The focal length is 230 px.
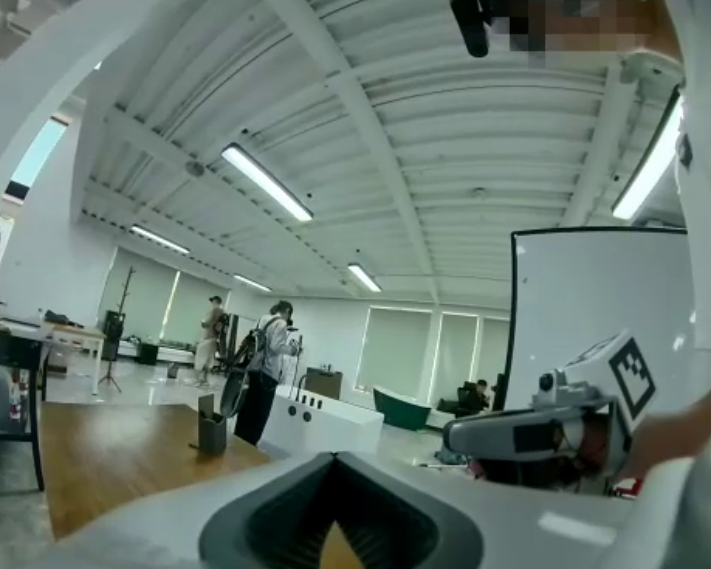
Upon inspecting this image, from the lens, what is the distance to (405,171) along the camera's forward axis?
87.49 inches

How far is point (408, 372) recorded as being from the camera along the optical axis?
445.0 cm

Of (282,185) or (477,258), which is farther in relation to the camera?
(477,258)

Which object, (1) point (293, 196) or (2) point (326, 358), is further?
(2) point (326, 358)

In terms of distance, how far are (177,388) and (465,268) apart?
5169 millimetres

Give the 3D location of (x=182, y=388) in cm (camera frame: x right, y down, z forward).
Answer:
(-292.0, 166.4, 302.0)

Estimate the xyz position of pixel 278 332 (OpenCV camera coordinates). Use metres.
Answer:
(-0.691, 0.420, 1.979)

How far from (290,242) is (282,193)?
4.776 ft

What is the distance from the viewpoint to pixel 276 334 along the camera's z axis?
77.42 inches

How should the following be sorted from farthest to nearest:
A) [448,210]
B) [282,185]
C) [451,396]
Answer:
1. [451,396]
2. [448,210]
3. [282,185]

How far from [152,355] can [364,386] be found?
4.829 metres

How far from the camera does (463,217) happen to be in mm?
2639

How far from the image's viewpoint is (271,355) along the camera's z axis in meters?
1.904

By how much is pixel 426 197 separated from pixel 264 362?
2.328m

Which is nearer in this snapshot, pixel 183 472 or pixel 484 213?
pixel 183 472

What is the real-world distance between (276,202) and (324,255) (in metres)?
1.415

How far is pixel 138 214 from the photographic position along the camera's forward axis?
308.5 centimetres

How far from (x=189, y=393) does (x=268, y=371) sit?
241.0 cm

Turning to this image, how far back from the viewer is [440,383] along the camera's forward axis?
432.7 cm

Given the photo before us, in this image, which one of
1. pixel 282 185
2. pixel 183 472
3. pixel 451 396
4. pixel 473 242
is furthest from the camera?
pixel 451 396

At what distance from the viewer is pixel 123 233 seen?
3627 mm

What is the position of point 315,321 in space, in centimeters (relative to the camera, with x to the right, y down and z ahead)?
(-89.2, 82.0, 509.9)

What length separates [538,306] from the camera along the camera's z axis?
75.7 cm
